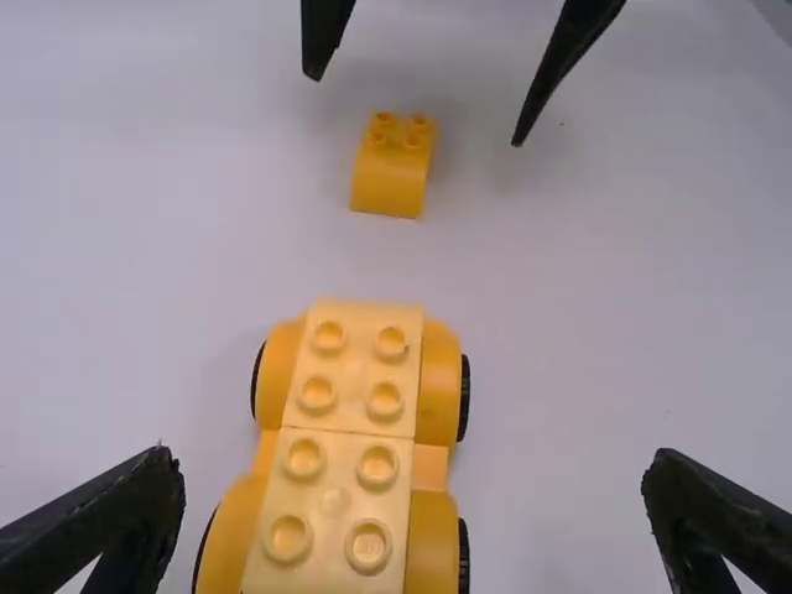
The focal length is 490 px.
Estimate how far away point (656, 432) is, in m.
0.157
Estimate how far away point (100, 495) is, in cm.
7.2
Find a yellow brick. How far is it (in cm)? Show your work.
Position in the image: (334, 519)
Endpoints: (261, 510), (407, 524)
Span in pixels = √((407 - 261)² + (524 - 510)²) = 147 px
Actual span ≈ 3.1 cm
Depth = focal length × actual span / span in pixels = 490 × 3.1 / 147 = 10.3 cm
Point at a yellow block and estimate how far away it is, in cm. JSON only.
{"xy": [394, 154], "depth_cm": 20.4}
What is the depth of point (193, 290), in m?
0.183
